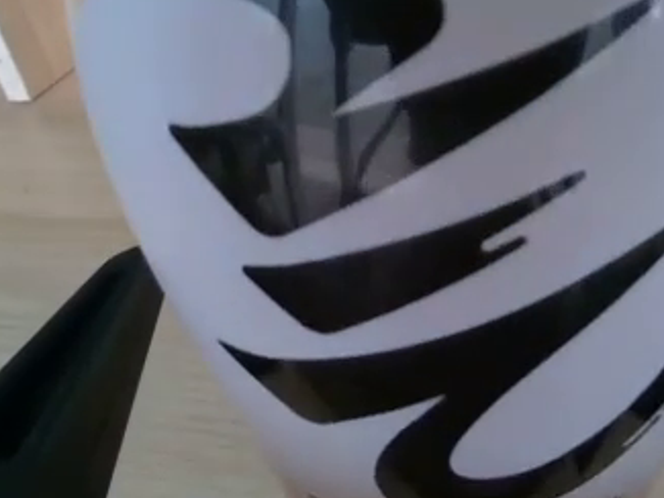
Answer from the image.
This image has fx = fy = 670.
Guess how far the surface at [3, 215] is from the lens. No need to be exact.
About 35 cm.
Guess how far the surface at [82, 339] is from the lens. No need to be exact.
About 10 cm.
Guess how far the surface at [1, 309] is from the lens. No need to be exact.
About 29 cm.
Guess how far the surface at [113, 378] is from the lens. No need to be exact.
About 10 cm.
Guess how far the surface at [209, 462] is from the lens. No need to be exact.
About 21 cm.
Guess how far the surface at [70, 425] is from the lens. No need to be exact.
About 8 cm.
